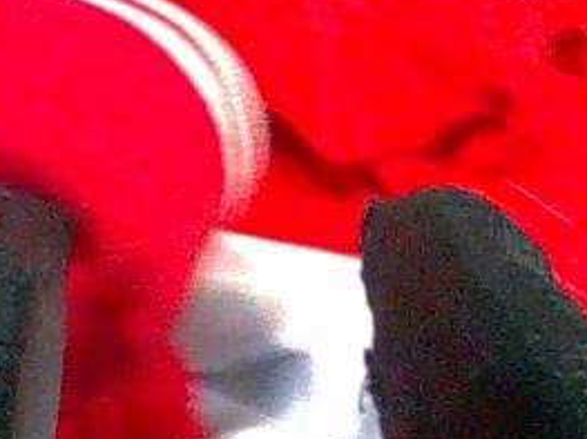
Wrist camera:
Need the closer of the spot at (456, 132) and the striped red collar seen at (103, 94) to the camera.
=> Of the spot at (456, 132) and the striped red collar seen at (103, 94), the one in front from the camera's view is the striped red collar seen at (103, 94).
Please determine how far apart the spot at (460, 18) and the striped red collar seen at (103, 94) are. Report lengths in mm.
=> The 3D distance between the spot at (460, 18) and the striped red collar seen at (103, 94) comes to 225 mm.
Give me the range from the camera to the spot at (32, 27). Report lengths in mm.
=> The distance between the camera and the spot at (32, 27) comes out to 122 mm.
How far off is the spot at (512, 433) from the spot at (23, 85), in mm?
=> Going straight from the spot at (23, 85) to the spot at (512, 433) covers 73 mm.
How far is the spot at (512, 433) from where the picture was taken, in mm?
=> The spot at (512, 433) has a depth from the camera of 70 mm.
